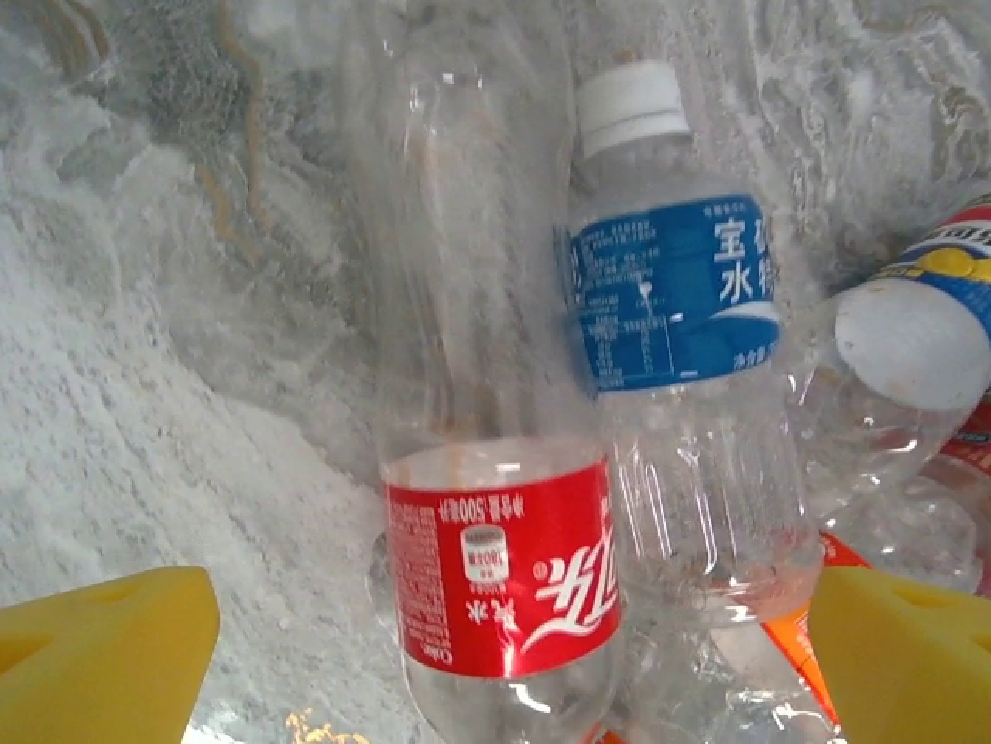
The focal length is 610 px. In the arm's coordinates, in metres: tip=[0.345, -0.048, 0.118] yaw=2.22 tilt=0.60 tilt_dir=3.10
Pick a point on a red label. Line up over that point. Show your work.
Red label: at (499, 578)
Where the gripper would land: (419, 524)
Offset right in the picture ≈ 0.016 m
Offset up in the picture ≈ -0.012 m
Picture right, in the arm's axes = (cos(yaw), sin(yaw)) = (cos(2.22), sin(2.22)) = (-0.605, 0.797)
Picture up, in the arm's axes = (-sin(yaw), cos(yaw)) = (-0.797, -0.605)
Move = offset right × picture right + offset up × picture up = 0.016 × (-0.605, 0.797) + (-0.012) × (-0.797, -0.605) = (0.000, 0.020) m
New position = tip + move = (0.345, -0.048) + (0.000, 0.020) = (0.345, -0.028) m
Length of the move = √(0.000² + 0.020²) = 0.02000 m
Lined up before moving (within 0.02 m)? 0.02000 ≥ 0.02, so no
